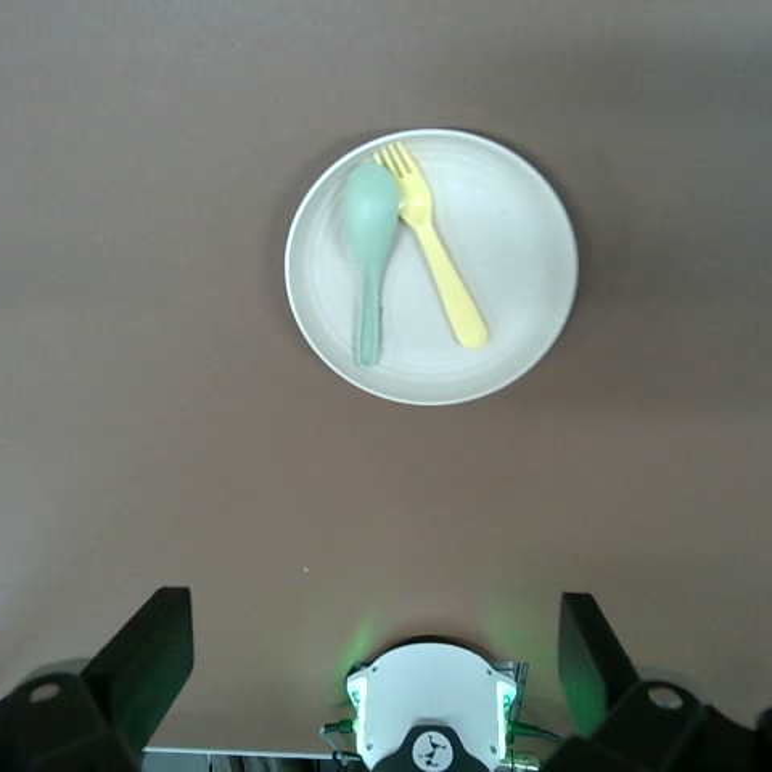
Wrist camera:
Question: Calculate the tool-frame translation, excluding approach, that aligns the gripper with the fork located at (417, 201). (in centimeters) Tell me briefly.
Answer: Shift 1.0 cm to the right and 16.6 cm up.

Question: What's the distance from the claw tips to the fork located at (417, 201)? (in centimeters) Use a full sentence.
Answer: Right now, the fork located at (417, 201) is 31.3 cm from the gripper tips.

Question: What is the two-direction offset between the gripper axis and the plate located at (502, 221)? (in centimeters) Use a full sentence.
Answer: It's 6.8 cm to the right and 15.6 cm up in the gripper's frame.

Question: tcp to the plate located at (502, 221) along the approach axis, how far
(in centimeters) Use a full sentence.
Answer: The gripper's remaining advance to be level with the plate located at (502, 221) is 27.6 cm.

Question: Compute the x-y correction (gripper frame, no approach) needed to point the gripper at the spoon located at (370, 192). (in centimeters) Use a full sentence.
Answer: It's 2.0 cm to the left and 16.9 cm up in the gripper's frame.

